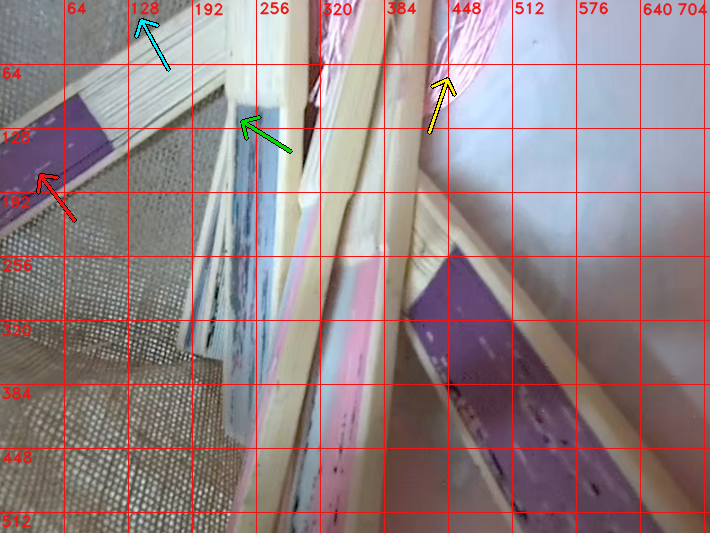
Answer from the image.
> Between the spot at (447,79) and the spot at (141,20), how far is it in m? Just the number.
0.10
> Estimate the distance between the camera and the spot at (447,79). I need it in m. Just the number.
0.18
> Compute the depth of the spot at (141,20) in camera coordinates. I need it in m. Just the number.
0.20
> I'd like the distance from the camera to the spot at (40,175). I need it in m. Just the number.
0.21
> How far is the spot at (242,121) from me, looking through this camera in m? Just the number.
0.18
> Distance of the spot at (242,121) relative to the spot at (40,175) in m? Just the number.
0.08
